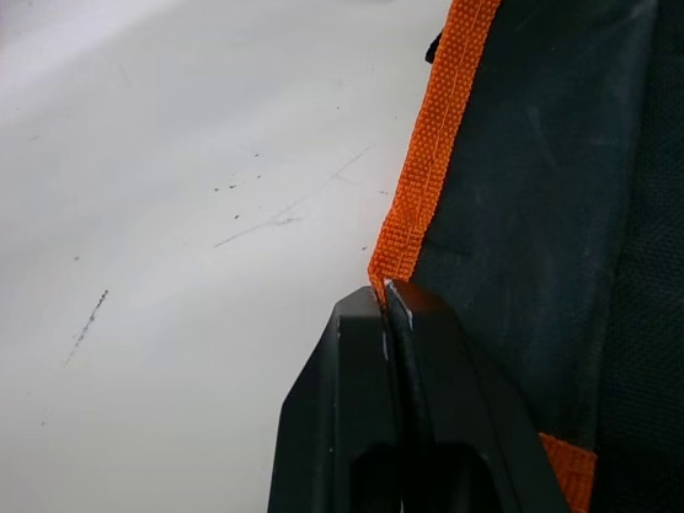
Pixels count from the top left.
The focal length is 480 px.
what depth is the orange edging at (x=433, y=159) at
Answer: 11.1 cm
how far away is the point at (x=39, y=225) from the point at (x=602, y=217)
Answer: 15.3 cm
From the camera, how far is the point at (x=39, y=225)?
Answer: 14.7 cm
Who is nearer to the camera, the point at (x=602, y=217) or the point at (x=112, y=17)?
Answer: the point at (x=602, y=217)
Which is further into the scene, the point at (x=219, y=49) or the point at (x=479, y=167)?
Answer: the point at (x=219, y=49)
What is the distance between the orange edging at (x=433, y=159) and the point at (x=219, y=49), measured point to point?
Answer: 10.2 cm
